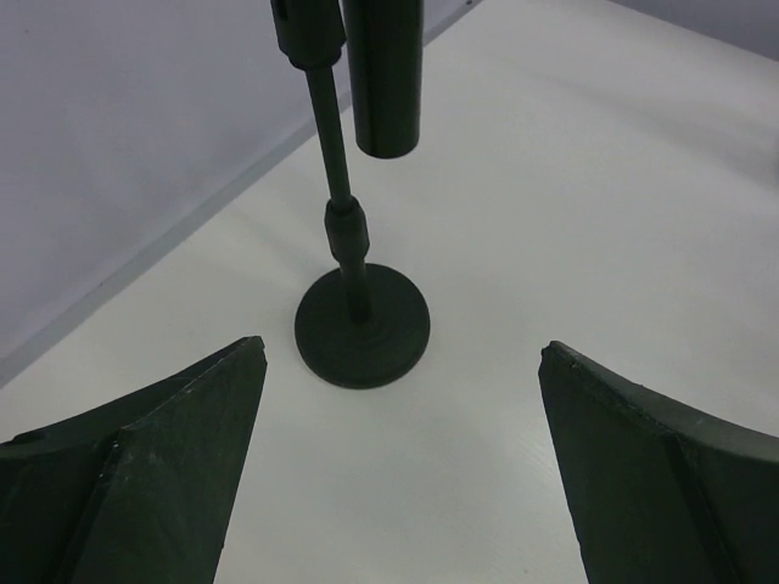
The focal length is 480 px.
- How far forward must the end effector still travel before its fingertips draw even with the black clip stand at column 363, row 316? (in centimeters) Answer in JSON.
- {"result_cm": 14.2}
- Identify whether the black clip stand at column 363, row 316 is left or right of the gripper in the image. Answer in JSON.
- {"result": "left"}
